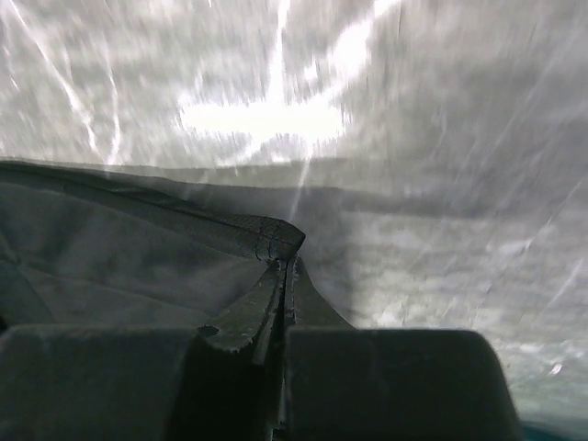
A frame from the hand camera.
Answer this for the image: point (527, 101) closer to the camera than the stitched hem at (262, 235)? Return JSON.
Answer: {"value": true}
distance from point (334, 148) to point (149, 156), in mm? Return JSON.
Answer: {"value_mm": 98}
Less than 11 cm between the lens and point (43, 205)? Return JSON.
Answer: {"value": false}
